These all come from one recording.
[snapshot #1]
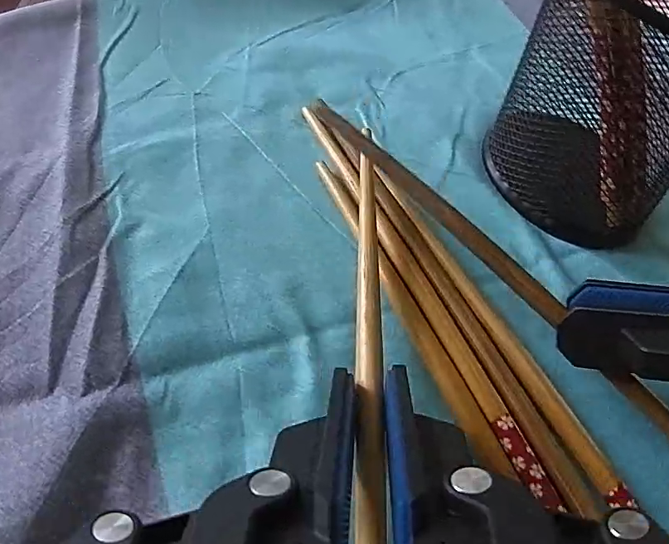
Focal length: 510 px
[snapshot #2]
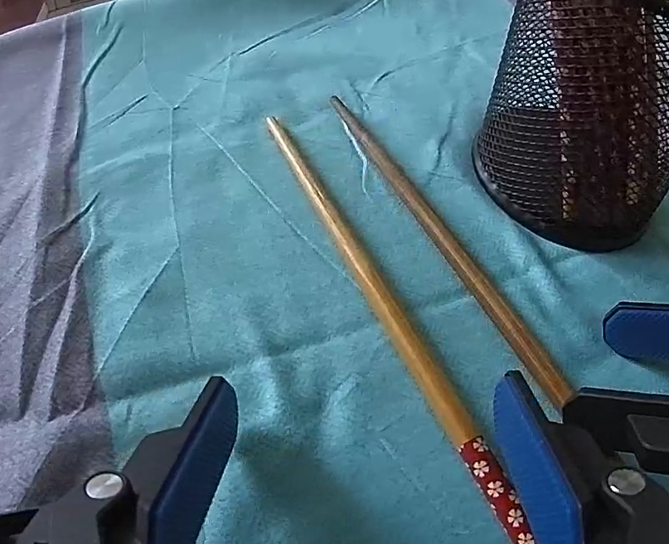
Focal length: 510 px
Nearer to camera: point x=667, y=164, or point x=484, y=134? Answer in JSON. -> {"estimate": "point x=667, y=164"}
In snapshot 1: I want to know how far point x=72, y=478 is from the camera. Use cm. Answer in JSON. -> {"estimate_cm": 11.0}
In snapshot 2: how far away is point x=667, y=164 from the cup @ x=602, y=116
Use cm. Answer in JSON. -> {"estimate_cm": 3.4}
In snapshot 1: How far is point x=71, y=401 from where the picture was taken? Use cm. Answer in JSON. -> {"estimate_cm": 12.2}
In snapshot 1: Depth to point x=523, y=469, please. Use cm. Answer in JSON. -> {"estimate_cm": 12.0}
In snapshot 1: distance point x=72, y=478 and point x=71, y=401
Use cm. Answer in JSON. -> {"estimate_cm": 2.2}
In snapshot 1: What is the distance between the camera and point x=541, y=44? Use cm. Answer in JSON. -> {"estimate_cm": 15.6}
